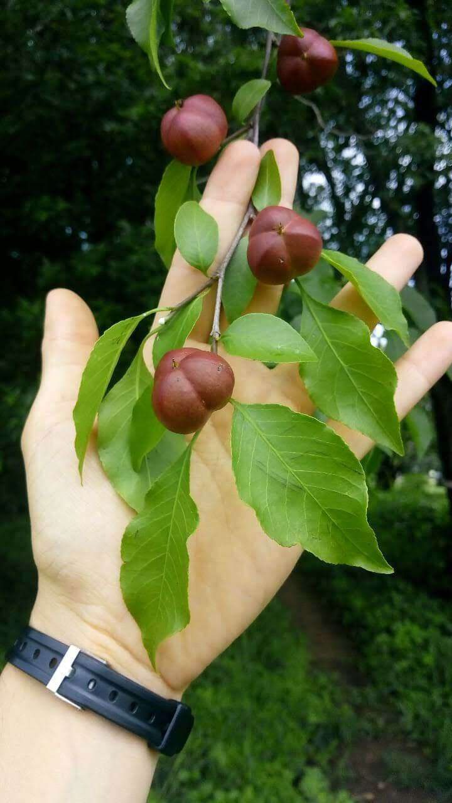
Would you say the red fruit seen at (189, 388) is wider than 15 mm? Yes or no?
Yes.
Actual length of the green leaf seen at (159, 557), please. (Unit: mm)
About 71 mm.
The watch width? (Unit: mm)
About 17 mm.
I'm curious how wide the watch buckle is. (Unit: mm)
About 21 mm.
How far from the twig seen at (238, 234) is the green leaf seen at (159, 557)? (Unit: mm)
About 121 mm.
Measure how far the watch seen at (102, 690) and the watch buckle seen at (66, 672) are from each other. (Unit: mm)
About 15 mm.
